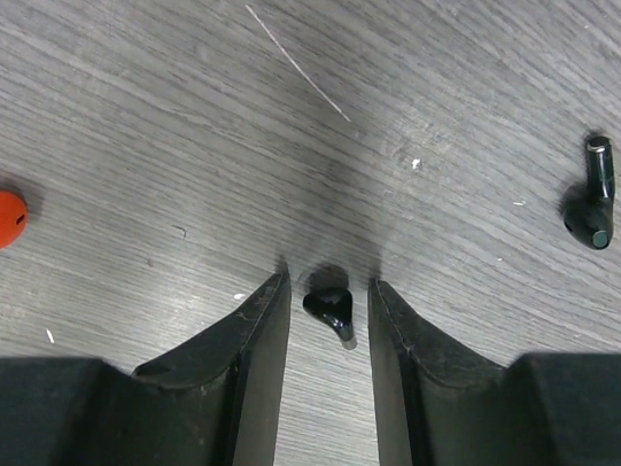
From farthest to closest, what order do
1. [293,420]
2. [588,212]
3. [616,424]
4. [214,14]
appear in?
[293,420]
[588,212]
[214,14]
[616,424]

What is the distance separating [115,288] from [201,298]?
2.7 cm

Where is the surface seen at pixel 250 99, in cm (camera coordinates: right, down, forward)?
(-1.5, -3.4, 11.4)

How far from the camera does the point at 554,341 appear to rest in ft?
0.566

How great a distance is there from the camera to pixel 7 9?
0.331 ft

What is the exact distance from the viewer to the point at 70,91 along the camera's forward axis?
111 millimetres

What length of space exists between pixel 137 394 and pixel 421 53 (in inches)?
3.85

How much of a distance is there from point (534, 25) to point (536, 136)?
0.030 meters

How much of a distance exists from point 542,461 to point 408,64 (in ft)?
0.314

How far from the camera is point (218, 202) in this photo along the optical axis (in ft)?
0.430

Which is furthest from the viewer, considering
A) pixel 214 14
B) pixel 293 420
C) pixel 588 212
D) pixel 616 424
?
pixel 293 420

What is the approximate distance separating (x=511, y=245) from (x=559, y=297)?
0.035 metres

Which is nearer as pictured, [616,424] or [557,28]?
[616,424]

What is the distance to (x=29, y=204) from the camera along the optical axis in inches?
5.10

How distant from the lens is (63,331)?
16.0 centimetres

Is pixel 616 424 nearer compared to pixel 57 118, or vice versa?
pixel 616 424

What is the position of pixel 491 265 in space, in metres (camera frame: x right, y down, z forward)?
(0.061, 0.011, 0.148)

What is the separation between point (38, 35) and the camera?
104 millimetres

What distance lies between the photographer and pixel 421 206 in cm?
13.4

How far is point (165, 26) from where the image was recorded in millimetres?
103

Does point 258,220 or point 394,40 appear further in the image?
point 258,220

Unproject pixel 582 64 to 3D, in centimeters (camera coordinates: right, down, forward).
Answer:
(6.9, -4.3, 11.0)
